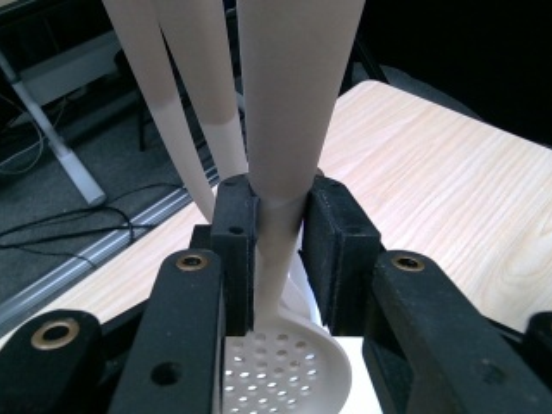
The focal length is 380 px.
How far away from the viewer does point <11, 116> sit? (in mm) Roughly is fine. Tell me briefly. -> 1697 mm or so.
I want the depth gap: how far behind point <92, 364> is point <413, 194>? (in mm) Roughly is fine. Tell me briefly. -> Looks like 435 mm.
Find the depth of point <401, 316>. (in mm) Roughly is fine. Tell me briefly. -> Maybe 65 mm.
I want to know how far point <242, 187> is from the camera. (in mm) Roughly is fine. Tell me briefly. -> Looks like 103 mm.
